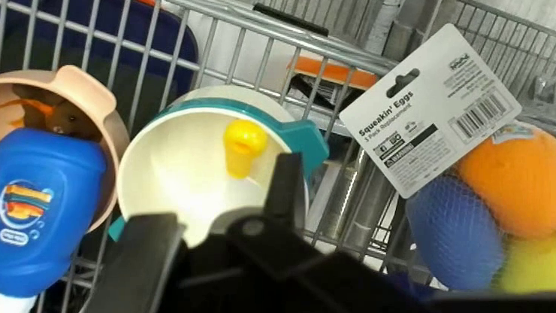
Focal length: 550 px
Query: Depth estimate for the point at (374,278), please. I need it in centimetres.
Result: approximately 9.1 cm
Query: Could you check if the point at (225,180) is closer to the camera than 16 cm? Answer yes or no.
Result: no
Query: What's the 3D distance the point at (356,306) to the point at (314,159) (centimetres)?
Result: approximately 26.9 cm
Query: Is the point at (314,159) nearer the camera than the point at (356,306), or is it the reverse?
Result: the point at (356,306)
Query: So which is further, the point at (451,226) or the point at (225,54)?
Result: the point at (225,54)
Query: Is the camera more than 87 cm away from the point at (176,104)? Answer yes or no.
Result: no
Query: Checking: how far is the point at (225,180) from the point at (451,226) (centimetres)?
Result: approximately 15.5 cm
